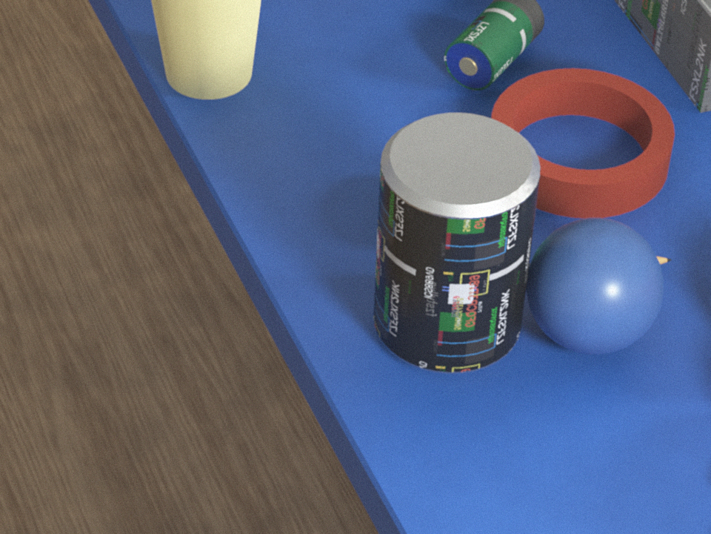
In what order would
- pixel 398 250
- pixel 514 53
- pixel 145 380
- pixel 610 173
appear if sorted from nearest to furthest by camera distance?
pixel 398 250 → pixel 610 173 → pixel 514 53 → pixel 145 380

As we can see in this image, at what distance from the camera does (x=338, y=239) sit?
0.981 m

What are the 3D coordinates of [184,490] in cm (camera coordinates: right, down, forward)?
(-15.8, 20.7, 172.5)

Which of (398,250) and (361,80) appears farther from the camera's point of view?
(361,80)

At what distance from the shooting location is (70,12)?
2.259 metres

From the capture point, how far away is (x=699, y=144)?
1045 mm

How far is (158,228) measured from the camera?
6.508ft

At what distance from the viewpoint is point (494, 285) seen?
0.872 m

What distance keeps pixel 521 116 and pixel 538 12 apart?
0.081 meters

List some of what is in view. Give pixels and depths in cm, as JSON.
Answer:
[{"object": "can", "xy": [454, 241], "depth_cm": 84.7}, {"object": "ball", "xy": [595, 285], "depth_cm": 87.9}]

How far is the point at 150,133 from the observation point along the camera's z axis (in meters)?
2.097

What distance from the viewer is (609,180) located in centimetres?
98.4

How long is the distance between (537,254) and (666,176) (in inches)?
5.84

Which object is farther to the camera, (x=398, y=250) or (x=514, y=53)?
(x=514, y=53)

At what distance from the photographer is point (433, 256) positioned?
856 millimetres

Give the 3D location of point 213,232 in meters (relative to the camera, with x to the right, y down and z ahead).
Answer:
(-0.151, -0.037, 1.981)

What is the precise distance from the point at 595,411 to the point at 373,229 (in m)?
0.165

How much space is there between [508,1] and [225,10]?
174 millimetres
